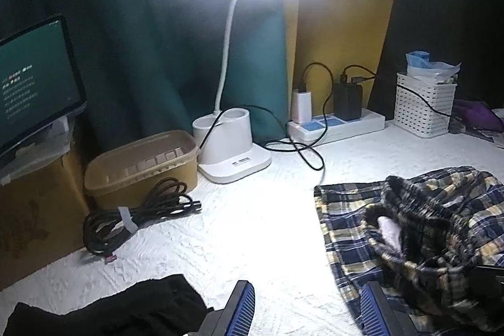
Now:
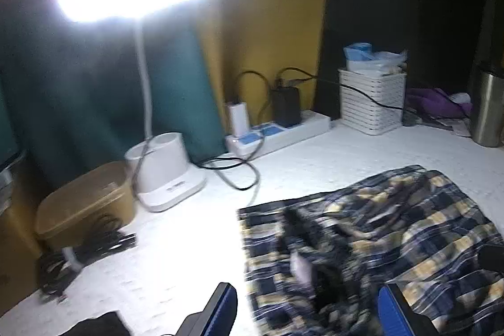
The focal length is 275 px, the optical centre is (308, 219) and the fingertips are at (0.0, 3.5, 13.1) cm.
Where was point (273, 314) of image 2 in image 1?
[360, 281]
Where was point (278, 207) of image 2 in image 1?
[352, 189]
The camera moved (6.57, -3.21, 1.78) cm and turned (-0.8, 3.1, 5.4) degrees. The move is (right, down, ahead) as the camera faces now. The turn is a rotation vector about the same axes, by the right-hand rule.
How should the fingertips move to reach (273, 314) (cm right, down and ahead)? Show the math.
In image 1: (360, 281)
Lens distortion: small
Corrected for the turn = (360, 281) rotated by (0.8, -3.1, -5.4) degrees = (350, 272)
Parallax in x = 350 - 273 = 77 px
Pixels from centre = 350 - 308 = 42 px
Depth = (focal length · move right - pixels from centre · move ahead) / parallax = (275 · 6.57 - 42 · 1.78) / 77 = (1806.75 - 74.76) / 77 = 1731.99 / 77 = 22.5 cm
Right of the camera ≈ -3.1 cm
Down from the camera ≈ 8.2 cm
From the fingertips = (right, down, depth) - fingertips = (-3.1, 8.2, 22.5) - (0.0, 3.5, 13.1) = (-3.1, 4.7, 9.4) cm
Between the fingers? no
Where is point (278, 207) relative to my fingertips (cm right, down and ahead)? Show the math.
In image 1: (352, 189)
Lens distortion: small
Corrected for the turn = (352, 189) rotated by (0.8, -3.1, -5.4) degrees = (334, 182)
Parallax in x = 334 - 278 = 56 px
Pixels from centre = 334 - 308 = 26 px
Depth = (focal length · move right - pixels from centre · move ahead) / parallax = (275 · 6.57 - 26 · 1.78) / 56 = (1806.75 - 46.28) / 56 = 1760.47 / 56 = 31.4 cm
Right of the camera = (x - centre x) · depth / focal length = (278 - 308) · 31.4 / 275 = -3.4 cm
Down from the camera = (y - centre y) · depth / focal length = (207 - 219) · 31.4 / 275 = -1.4 cm
From the fingertips = (right, down, depth) - fingertips = (-3.4, -1.4, 31.4) - (0.0, 3.5, 13.1) = (-3.4, -4.9, 18.3) cm
Between the fingers? no
